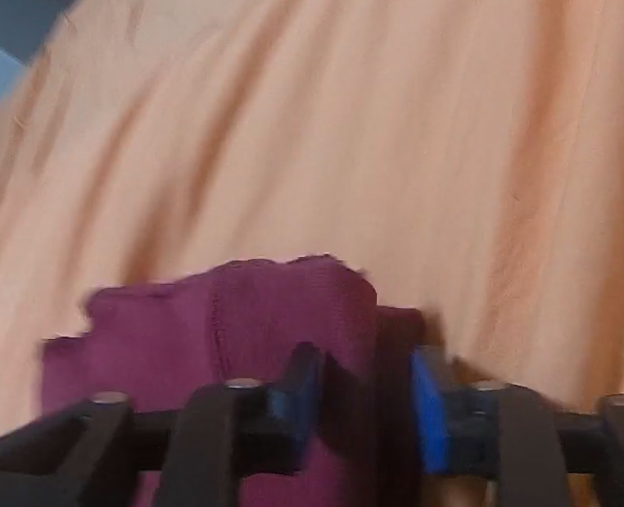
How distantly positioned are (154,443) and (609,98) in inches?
5.69

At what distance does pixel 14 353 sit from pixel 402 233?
1.115 ft

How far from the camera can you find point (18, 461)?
7.3 centimetres

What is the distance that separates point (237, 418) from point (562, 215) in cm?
10.8

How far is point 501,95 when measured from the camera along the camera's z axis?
185 millimetres

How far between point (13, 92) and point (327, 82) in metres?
1.544

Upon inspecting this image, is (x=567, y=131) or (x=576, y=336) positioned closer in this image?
(x=576, y=336)

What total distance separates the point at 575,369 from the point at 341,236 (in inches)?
4.19

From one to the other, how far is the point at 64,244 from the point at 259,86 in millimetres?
200

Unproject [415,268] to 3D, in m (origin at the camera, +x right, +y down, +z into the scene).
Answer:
(0.033, 0.005, 0.193)

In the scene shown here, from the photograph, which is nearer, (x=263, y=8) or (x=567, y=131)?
(x=567, y=131)

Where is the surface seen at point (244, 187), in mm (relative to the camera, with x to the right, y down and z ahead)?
(-30, -29, 275)

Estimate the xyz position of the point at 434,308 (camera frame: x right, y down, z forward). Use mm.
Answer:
(37, 17, 183)

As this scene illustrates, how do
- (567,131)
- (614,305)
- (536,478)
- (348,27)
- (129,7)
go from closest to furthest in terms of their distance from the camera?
(536,478) < (614,305) < (567,131) < (348,27) < (129,7)

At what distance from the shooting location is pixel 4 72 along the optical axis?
2.417 metres

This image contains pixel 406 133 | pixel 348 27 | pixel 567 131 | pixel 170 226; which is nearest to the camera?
pixel 567 131

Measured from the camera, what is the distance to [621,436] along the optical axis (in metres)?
0.075

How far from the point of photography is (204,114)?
315mm

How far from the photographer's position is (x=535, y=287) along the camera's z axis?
16.0cm

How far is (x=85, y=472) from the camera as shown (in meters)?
0.070

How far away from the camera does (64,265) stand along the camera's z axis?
1.296 ft

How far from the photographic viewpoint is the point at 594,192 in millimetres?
150

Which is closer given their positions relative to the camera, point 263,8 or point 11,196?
point 263,8
